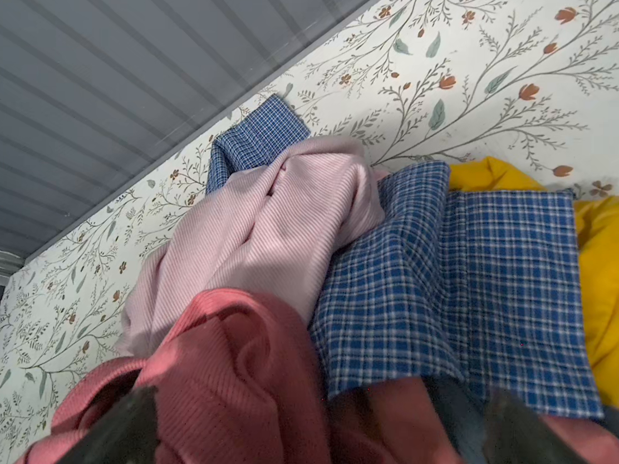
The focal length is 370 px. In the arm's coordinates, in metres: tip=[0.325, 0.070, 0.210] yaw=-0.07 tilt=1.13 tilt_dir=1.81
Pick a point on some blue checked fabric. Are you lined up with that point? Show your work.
Blue checked fabric: pixel (258, 139)
Going straight down, the gripper lands at: (414, 421)
Error right in the image ≈ -0.204 m
Error up in the image ≈ 0.301 m
Image right, in the arm's axes = (cos(yaw), sin(yaw)) = (cos(-0.07), sin(-0.07)) = (0.998, -0.070)
Image up, in the arm's axes = (-sin(yaw), cos(yaw)) = (0.070, 0.998)
Move = error right * image right + error up * image up = -0.204 * (0.998, -0.070) + 0.301 * (0.070, 0.998) = (-0.183, 0.315) m
Target = tip + move = (0.325, 0.070) + (-0.183, 0.315) = (0.142, 0.385) m
Length of the move = sqrt((-0.183)^2 + 0.315^2) = 0.364 m
Lined up (within 0.02 m)? 0.364 >= 0.02, so no
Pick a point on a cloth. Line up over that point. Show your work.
Cloth: pixel (258, 238)
Going straight down, the gripper lands at: (414, 421)
Error right in the image ≈ -0.069 m
Error up in the image ≈ 0.082 m
Image right, in the arm's axes = (cos(yaw), sin(yaw)) = (cos(-0.07), sin(-0.07)) = (0.998, -0.070)
Image up, in the arm's axes = (-sin(yaw), cos(yaw)) = (0.070, 0.998)
Move = error right * image right + error up * image up = -0.069 * (0.998, -0.070) + 0.082 * (0.070, 0.998) = (-0.063, 0.087) m
Target = tip + move = (0.325, 0.070) + (-0.063, 0.087) = (0.262, 0.157) m
Length of the move = sqrt((-0.063)^2 + 0.087^2) = 0.107 m
Lined up before moving (within 0.02 m)? 0.107 >= 0.02, so no
